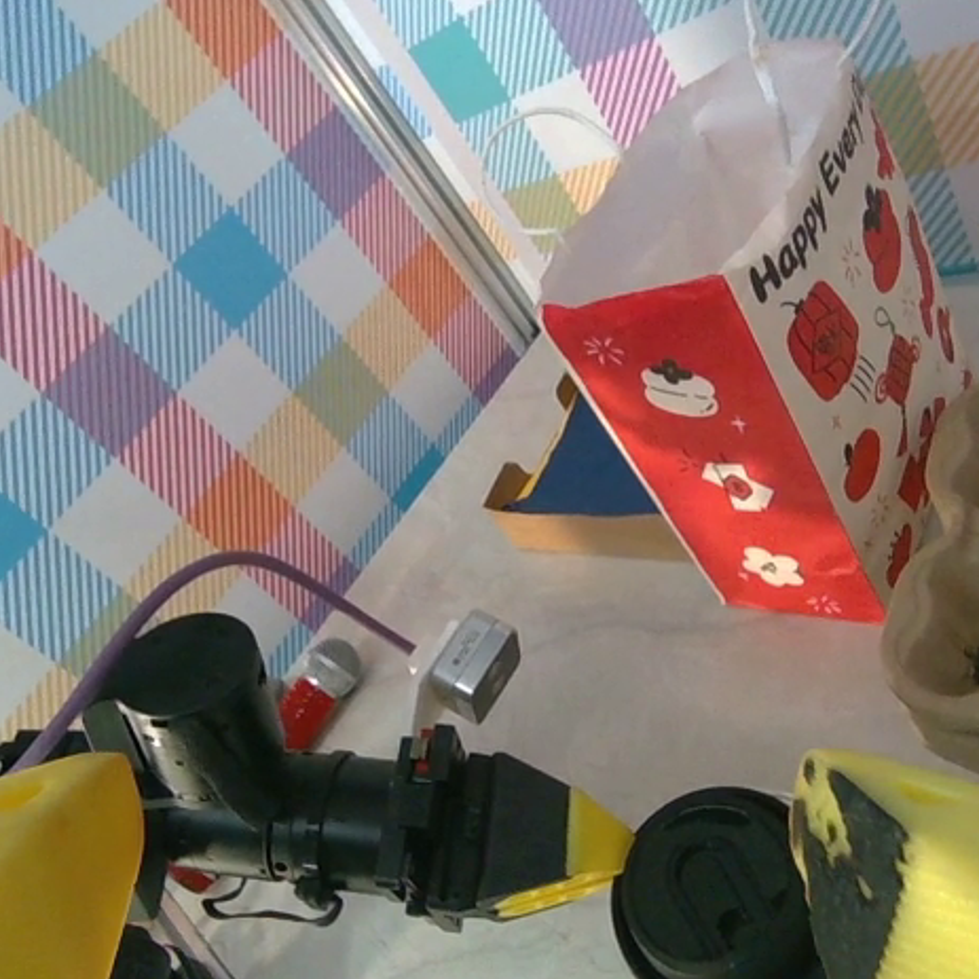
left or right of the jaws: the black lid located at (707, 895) My answer: right.
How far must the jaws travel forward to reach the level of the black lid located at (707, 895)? That'd be 14.3 centimetres.
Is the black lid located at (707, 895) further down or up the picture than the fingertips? In the picture, the black lid located at (707, 895) appears further down.
